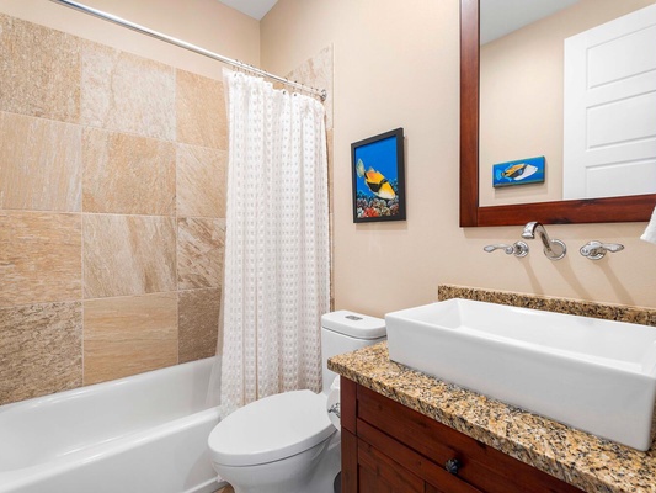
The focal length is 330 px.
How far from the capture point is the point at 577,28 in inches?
38.4

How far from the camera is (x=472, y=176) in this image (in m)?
1.22

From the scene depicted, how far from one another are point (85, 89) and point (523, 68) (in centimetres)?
210

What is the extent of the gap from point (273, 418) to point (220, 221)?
135 cm

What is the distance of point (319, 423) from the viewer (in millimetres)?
1344

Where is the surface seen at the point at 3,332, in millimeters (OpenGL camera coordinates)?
(-1539, -407, -1636)

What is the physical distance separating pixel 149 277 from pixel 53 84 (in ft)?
3.59

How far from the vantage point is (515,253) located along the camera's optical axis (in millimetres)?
1087

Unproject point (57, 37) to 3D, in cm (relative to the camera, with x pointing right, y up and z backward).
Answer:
(-138, 106, -174)

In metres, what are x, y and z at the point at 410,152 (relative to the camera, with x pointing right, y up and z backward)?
(0.38, 0.43, -1.46)

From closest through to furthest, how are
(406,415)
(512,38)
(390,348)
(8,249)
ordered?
(406,415), (390,348), (512,38), (8,249)

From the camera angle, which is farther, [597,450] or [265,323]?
[265,323]

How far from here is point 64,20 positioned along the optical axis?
176 cm

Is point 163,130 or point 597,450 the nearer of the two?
point 597,450

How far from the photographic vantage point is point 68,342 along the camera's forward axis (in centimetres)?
178

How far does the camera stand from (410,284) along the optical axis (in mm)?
1487

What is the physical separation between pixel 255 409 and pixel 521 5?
1.88 metres

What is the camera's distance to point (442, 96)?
132 cm

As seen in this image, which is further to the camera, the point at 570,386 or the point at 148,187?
the point at 148,187

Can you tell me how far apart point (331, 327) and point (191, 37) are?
2.06m

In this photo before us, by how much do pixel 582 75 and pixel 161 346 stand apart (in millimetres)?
2393

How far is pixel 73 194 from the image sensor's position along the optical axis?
178 cm

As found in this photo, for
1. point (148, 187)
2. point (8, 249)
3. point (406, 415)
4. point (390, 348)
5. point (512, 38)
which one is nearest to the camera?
point (406, 415)
